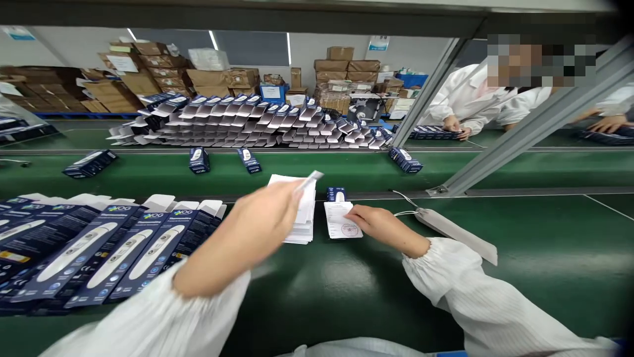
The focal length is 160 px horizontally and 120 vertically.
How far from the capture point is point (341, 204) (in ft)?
1.260

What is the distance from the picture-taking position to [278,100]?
2886 mm

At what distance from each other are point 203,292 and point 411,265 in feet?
0.899

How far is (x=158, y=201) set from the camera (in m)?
0.350

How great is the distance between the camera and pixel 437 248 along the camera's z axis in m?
0.226

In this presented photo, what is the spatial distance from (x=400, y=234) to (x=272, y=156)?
0.573 m

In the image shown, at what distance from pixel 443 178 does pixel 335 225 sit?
0.527 m

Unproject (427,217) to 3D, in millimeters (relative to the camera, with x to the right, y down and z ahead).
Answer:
(280, 122, 383)

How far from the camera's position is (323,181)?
1.784 ft

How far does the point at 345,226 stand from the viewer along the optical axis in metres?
0.336

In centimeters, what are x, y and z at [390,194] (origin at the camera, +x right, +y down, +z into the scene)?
(23.7, 6.0, 48.1)

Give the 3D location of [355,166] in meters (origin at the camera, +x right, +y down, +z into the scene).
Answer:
(0.170, -0.073, 0.636)

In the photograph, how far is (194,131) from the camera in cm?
72.2

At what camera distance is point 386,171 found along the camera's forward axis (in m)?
0.614

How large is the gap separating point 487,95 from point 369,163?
0.923 meters

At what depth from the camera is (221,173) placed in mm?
575
